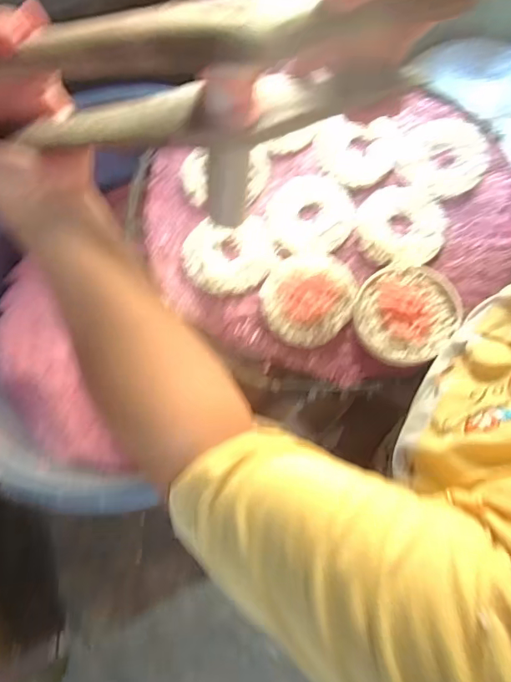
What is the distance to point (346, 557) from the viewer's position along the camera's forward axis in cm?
18.8

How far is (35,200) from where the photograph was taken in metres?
0.287

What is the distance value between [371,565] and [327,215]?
1.109 feet

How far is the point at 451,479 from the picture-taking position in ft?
0.853

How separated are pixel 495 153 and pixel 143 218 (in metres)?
0.338

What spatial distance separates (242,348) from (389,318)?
0.414ft

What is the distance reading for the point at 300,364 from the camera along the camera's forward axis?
40.7 centimetres

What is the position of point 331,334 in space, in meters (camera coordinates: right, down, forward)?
(0.064, -0.005, 0.411)

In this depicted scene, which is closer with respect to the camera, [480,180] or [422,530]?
[422,530]

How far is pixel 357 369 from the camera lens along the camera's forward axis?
0.406m

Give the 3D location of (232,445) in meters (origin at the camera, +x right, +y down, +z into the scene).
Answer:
(-0.012, 0.056, 0.258)

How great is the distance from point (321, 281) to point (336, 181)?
10.9 cm

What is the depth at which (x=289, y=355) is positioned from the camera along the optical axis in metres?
0.409

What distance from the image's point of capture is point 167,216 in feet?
1.506

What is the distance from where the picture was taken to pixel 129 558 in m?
0.532

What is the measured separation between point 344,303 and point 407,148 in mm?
175

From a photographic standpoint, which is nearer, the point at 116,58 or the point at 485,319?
the point at 116,58

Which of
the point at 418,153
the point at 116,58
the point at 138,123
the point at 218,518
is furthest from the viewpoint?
the point at 418,153

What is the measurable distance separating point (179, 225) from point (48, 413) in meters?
0.246

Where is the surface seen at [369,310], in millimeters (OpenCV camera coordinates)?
(97, -26, 414)

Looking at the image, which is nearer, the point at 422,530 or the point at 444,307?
the point at 422,530

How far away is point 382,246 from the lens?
1.434ft

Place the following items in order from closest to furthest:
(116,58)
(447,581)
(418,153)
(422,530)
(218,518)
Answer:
(447,581)
(422,530)
(218,518)
(116,58)
(418,153)
